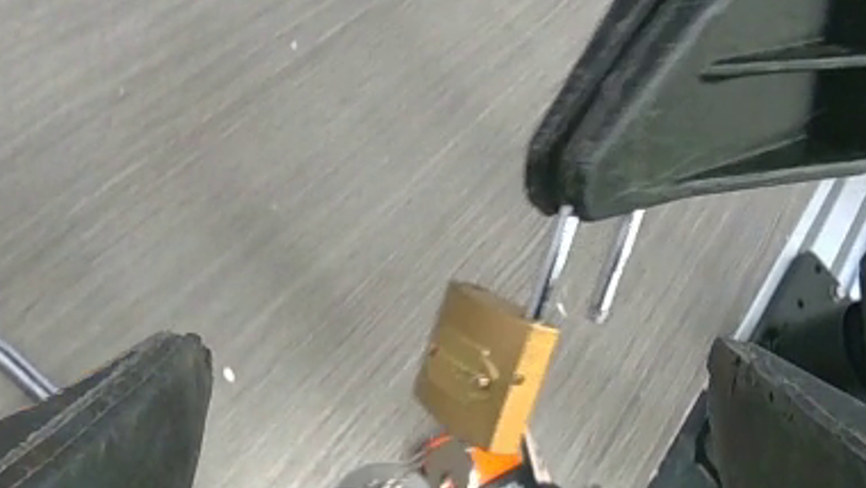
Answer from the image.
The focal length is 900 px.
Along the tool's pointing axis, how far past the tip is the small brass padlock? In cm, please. about 1.0 cm
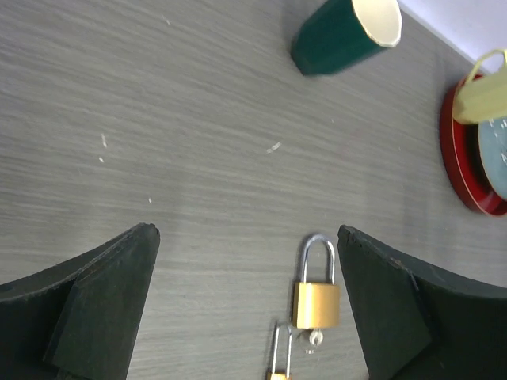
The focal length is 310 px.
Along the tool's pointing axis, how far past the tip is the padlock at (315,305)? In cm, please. about 4.7 cm
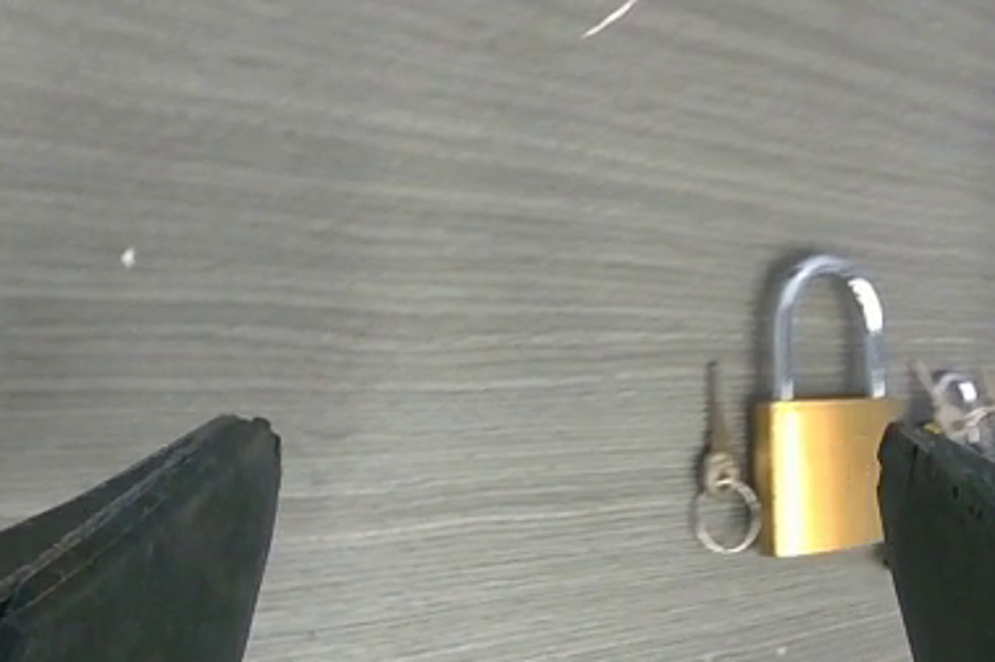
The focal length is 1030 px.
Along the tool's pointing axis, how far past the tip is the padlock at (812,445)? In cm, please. about 9.9 cm
